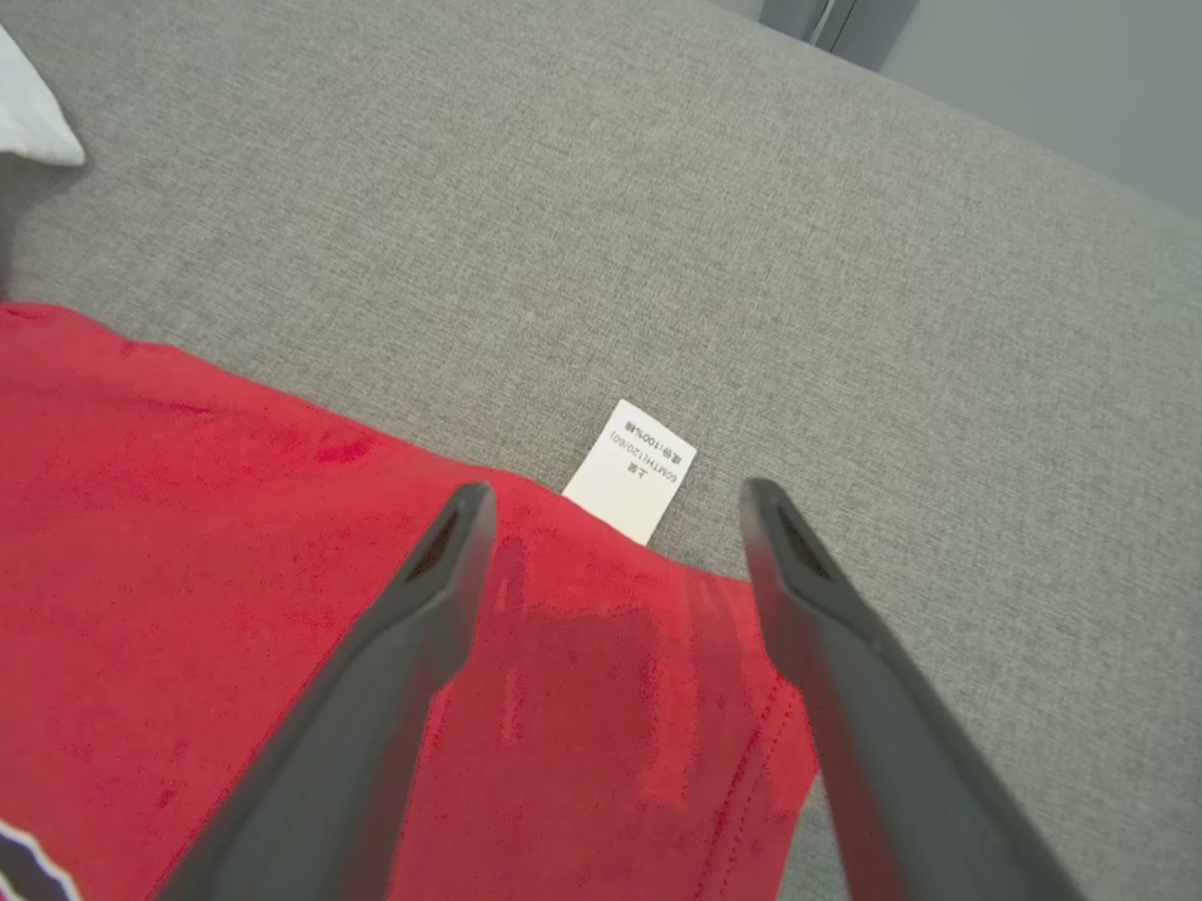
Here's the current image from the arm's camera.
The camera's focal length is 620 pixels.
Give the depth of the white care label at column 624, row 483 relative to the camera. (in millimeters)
About 162 millimeters.

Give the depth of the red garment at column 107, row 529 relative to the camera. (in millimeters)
About 152 millimeters.

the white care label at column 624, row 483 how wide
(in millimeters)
About 26 millimeters.

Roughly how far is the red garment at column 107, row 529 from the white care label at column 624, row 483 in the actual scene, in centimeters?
About 13.1 centimeters.

